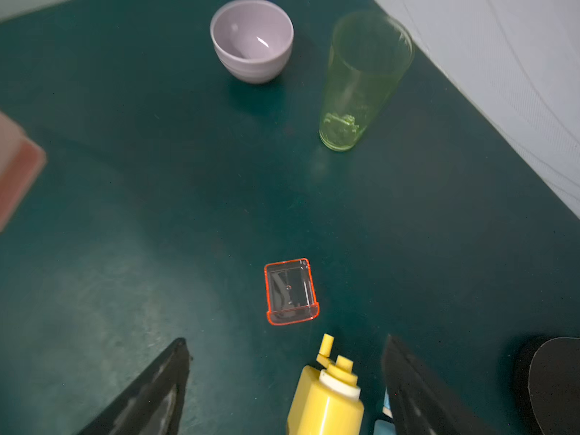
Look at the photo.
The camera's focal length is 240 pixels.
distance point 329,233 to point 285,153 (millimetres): 128
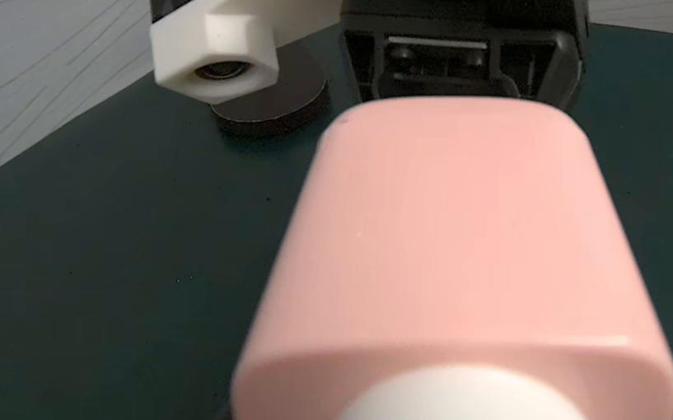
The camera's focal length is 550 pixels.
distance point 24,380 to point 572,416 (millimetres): 431
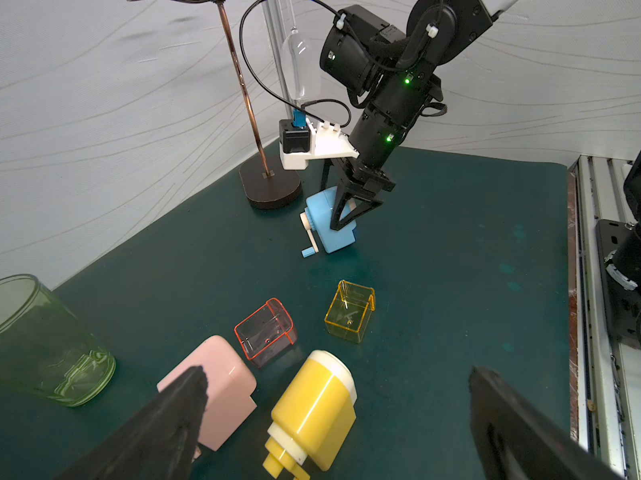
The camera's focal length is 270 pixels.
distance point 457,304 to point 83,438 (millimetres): 435
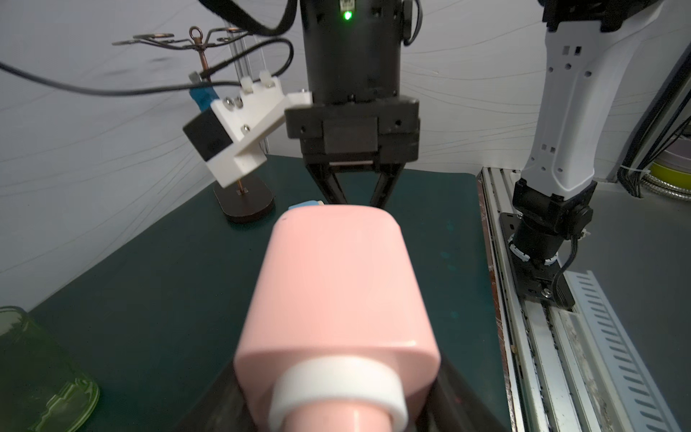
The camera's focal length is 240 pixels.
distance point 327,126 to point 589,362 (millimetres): 409
